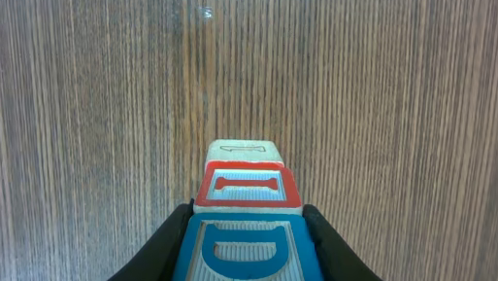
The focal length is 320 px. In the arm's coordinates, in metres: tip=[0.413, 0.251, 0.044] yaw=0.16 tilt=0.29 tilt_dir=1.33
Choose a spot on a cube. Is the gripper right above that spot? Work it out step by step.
Cube: at (243, 246)
Where the gripper would land: (236, 160)
Error right in the image ≈ -0.004 m
Error up in the image ≈ 0.006 m (measured parallel to the ground, though from here the point appears below the landing spot)
Image right, in the arm's axes = (cos(yaw), sin(yaw)) = (cos(0.16), sin(0.16)) = (0.987, 0.159)
Image up, in the arm's axes = (-sin(yaw), cos(yaw)) = (-0.159, 0.987)
Move = error right · image right + error up · image up = -0.004 · (0.987, 0.159) + 0.006 · (-0.159, 0.987) = (-0.005, 0.005) m
Target = tip + move = (0.413, 0.251) + (-0.005, 0.005) = (0.408, 0.256) m
Distance to move = √((-0.005)² + 0.005²) = 0.007 m
Lined up (within 0.02 m)? 0.007 < 0.02, so yes
